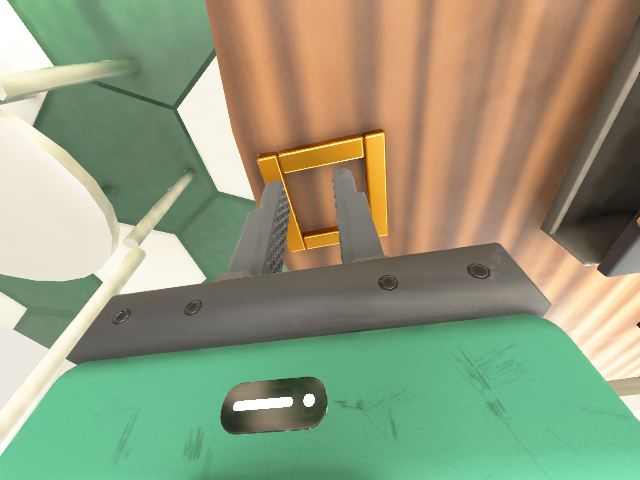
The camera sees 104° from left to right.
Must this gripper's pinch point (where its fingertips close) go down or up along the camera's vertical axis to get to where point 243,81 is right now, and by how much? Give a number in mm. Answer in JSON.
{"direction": "up", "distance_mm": 67}

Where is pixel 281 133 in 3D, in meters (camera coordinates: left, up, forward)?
(0.026, 0.073, 0.170)

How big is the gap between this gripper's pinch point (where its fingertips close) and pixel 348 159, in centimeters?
4.5

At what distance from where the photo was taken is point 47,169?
449mm

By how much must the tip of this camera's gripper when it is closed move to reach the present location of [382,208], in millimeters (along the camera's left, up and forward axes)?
(-56, -4, 53)

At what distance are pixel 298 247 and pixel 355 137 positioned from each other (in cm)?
10.4

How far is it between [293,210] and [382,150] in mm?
80

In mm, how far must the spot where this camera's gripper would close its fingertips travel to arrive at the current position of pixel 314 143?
45

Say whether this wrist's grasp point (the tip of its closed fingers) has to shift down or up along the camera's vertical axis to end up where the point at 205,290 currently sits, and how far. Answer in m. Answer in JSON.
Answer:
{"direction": "down", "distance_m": 0.044}

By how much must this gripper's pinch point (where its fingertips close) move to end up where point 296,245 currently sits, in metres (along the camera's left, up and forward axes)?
(0.015, -0.035, 0.074)

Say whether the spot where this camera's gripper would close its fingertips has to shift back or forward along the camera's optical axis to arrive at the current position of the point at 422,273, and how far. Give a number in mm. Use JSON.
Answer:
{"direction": "back", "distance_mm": 89}

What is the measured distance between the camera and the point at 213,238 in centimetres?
115.3

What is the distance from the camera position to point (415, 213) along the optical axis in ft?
0.71

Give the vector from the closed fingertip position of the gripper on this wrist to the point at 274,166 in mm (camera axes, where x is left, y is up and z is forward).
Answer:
(26, 22, 27)

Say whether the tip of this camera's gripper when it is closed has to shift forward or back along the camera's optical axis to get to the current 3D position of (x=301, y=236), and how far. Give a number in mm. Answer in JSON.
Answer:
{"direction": "forward", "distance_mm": 69}

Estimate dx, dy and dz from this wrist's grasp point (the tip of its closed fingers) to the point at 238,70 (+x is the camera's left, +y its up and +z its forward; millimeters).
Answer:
(43, 71, 0)

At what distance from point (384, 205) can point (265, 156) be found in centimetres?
9.9

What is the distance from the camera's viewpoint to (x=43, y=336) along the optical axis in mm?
1591

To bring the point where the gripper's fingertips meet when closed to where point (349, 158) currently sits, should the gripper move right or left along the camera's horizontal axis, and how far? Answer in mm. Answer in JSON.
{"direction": "right", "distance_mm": 26}

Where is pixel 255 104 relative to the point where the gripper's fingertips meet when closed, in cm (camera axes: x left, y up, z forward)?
(3.6, 5.7, 1.0)
